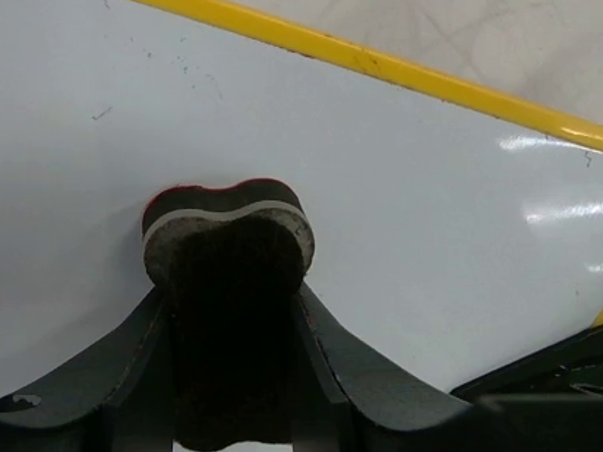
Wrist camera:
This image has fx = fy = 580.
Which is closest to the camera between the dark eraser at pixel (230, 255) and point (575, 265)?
the dark eraser at pixel (230, 255)

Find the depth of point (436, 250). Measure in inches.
5.9 inches

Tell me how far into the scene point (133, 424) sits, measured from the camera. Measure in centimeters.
7.6 centimeters

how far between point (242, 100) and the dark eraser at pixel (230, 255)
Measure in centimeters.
3.4 centimeters

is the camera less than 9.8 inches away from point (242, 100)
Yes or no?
yes

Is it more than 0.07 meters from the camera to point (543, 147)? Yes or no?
yes

